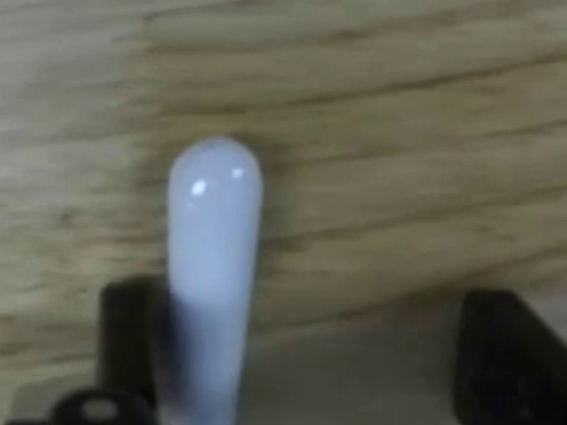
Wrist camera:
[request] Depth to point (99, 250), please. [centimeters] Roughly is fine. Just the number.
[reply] 16
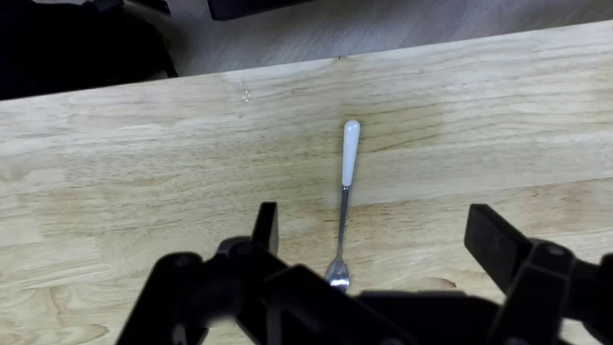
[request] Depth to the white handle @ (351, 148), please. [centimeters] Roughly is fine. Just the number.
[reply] 31
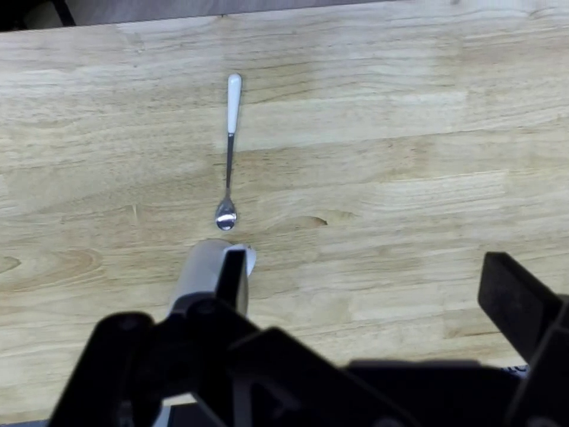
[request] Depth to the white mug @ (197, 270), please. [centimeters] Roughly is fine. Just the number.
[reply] 49
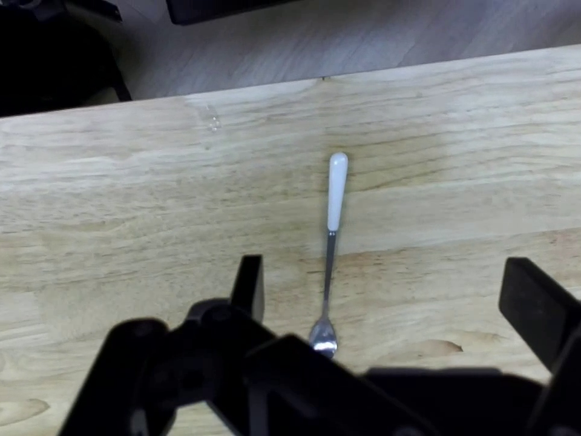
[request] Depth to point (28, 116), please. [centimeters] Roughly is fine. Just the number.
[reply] 33
